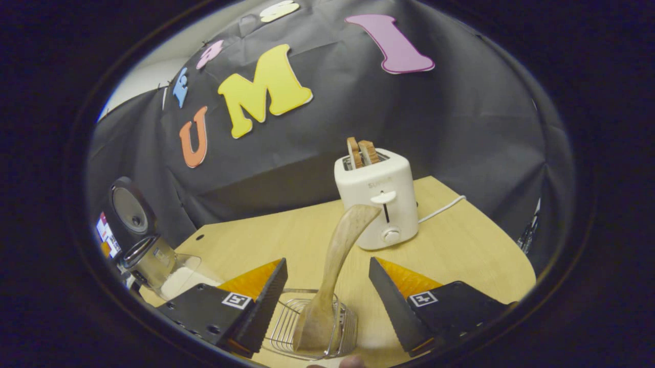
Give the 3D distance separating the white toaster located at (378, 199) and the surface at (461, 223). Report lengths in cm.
20.6
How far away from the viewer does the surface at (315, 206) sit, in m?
0.588
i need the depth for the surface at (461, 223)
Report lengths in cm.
25.9
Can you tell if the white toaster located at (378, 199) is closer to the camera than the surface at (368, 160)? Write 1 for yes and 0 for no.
1
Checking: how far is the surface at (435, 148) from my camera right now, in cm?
40.4
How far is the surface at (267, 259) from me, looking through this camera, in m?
0.369
